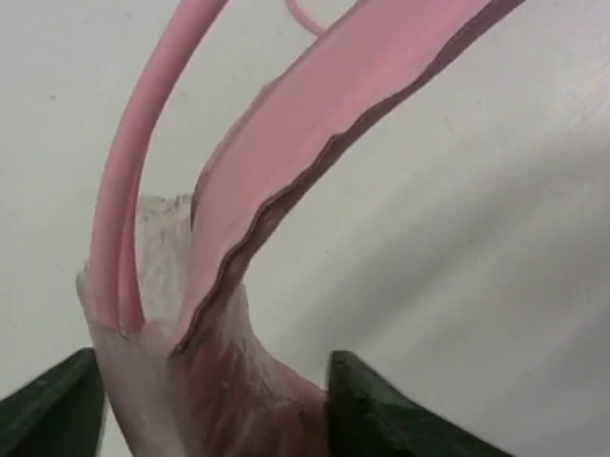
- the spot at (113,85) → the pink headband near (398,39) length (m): 0.341
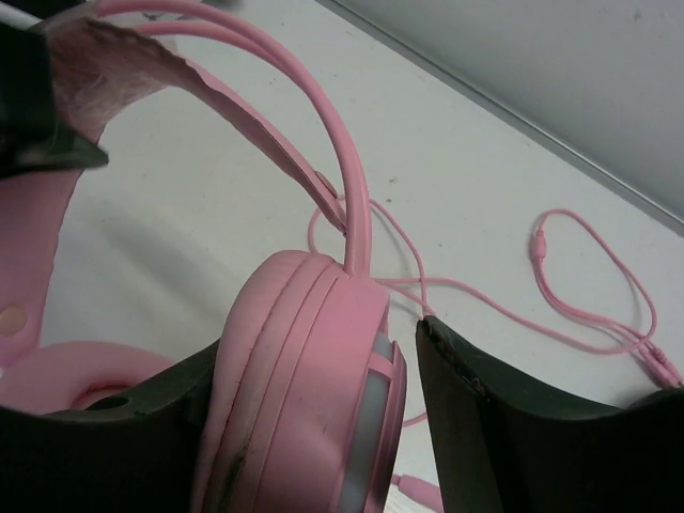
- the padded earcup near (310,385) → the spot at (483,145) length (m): 0.476
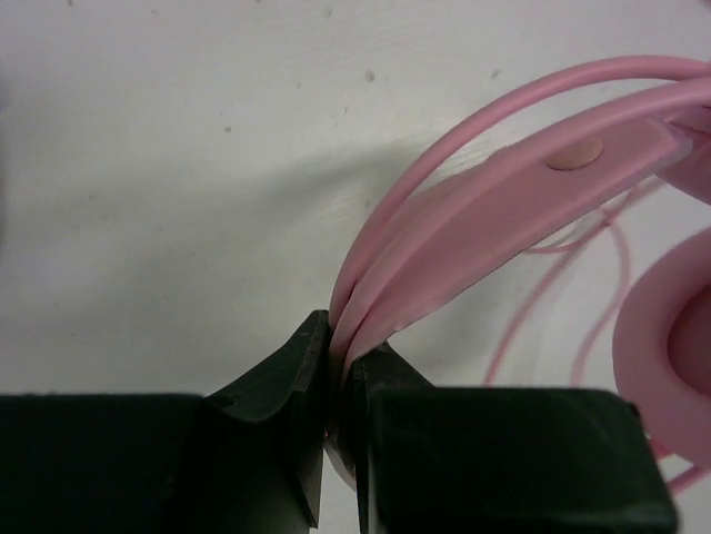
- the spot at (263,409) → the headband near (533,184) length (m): 0.074
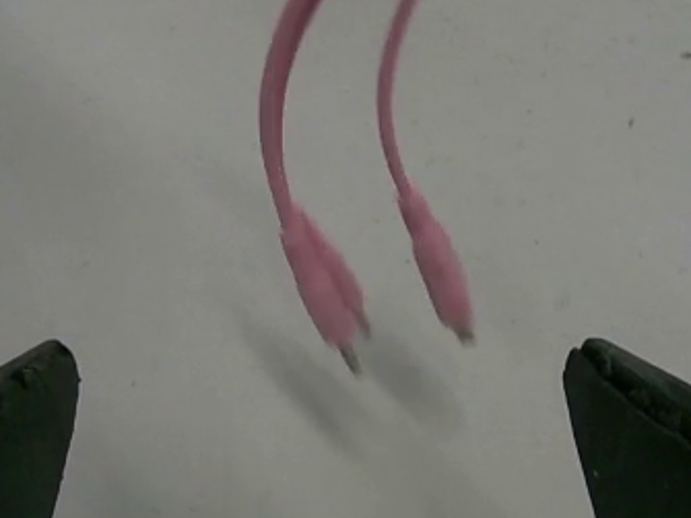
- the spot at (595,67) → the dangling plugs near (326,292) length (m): 0.156
